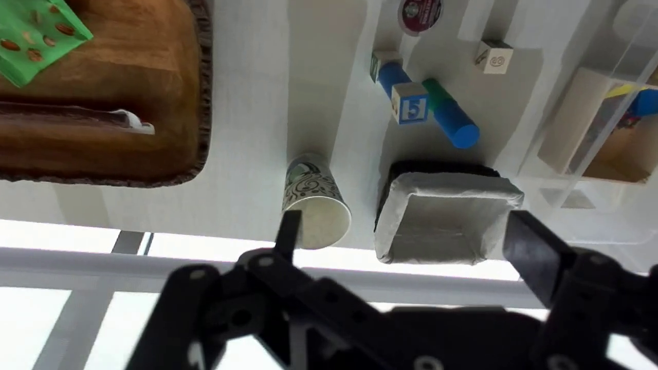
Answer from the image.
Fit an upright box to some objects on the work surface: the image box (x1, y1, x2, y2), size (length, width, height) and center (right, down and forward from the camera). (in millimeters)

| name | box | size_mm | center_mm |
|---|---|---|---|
| wooden letter block | [370, 51, 403, 83] | [40, 23, 29] | [61, -145, 440] |
| wooden letter block | [475, 40, 513, 74] | [31, 30, 29] | [196, -156, 453] |

